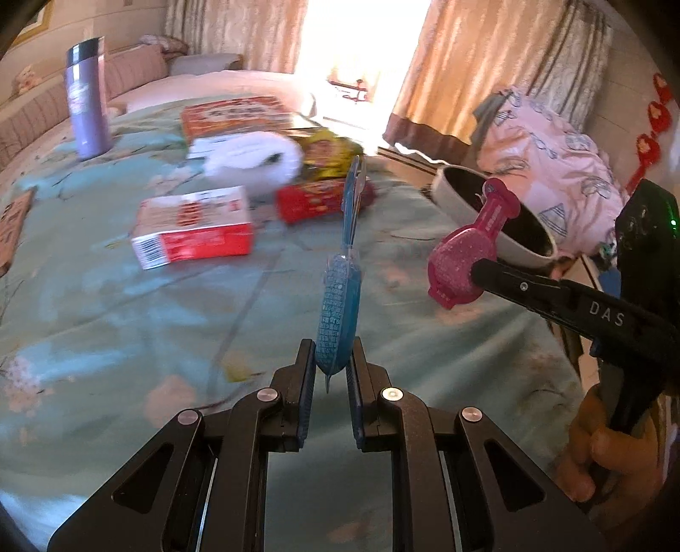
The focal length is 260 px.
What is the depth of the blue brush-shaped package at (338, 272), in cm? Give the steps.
Real size ≈ 1.3 cm
Edge pixels: (326, 271), (361, 276)
Size in pixels = √((361 − 326)² + (276 − 271)²) = 35 px
Depth = focal length × real size / size in pixels = 260 × 1.3 / 35 = 9.7 cm
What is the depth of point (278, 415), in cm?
7.2
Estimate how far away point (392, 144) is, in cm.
171.4
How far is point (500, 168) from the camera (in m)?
1.011
